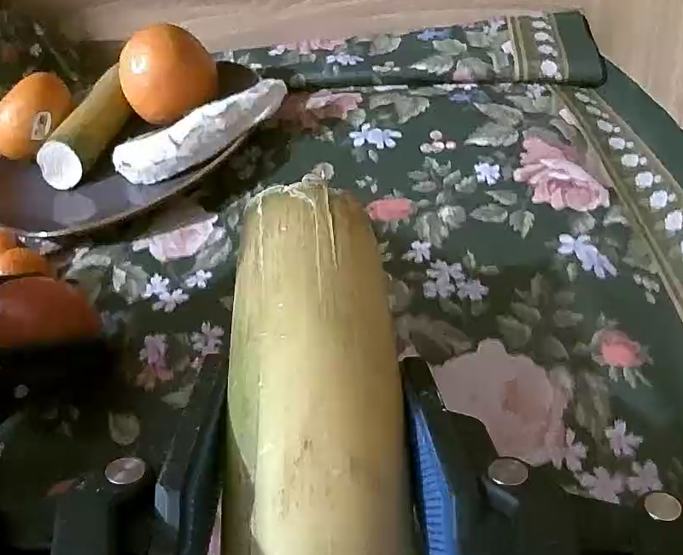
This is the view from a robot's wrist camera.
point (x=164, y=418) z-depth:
16.9 centimetres
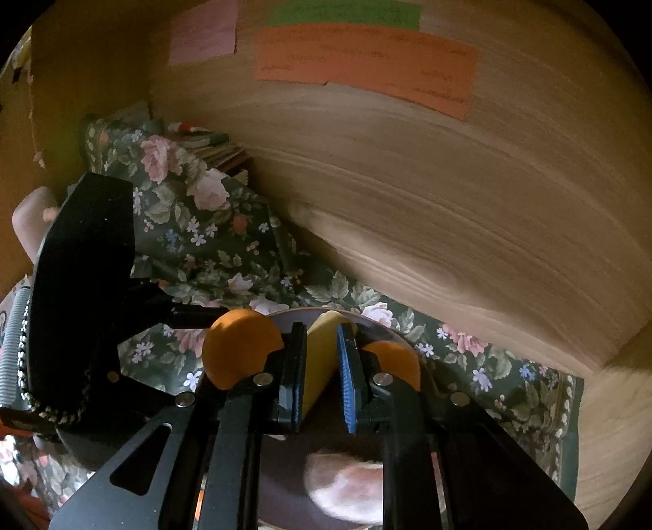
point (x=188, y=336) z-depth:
21.3 centimetres
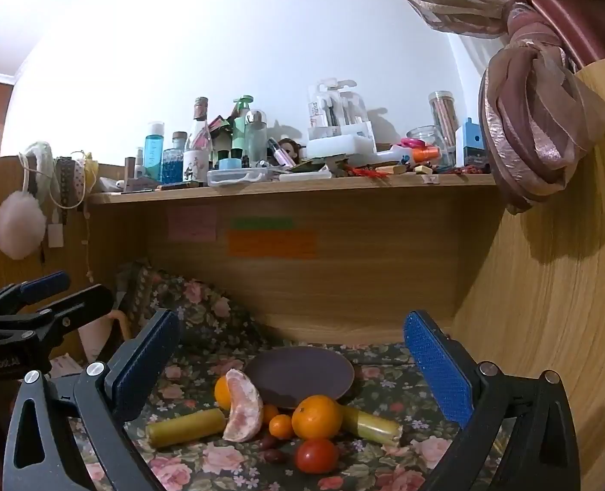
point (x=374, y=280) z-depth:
54.8 centimetres
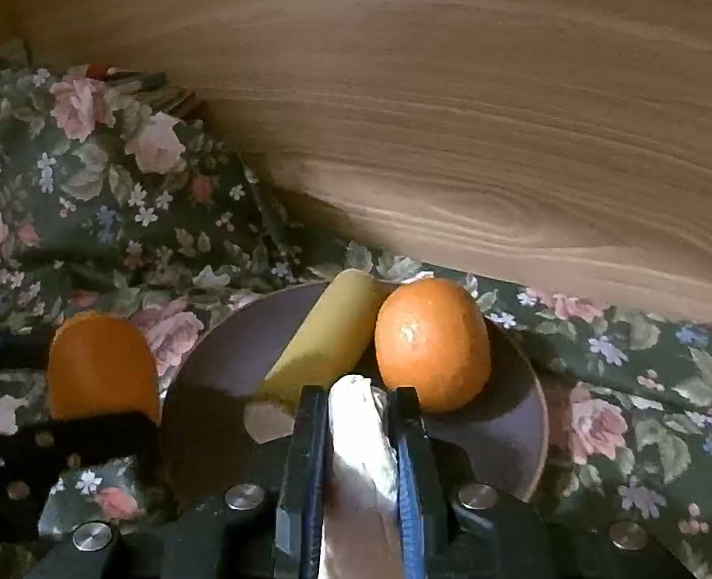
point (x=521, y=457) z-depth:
21.3 centimetres
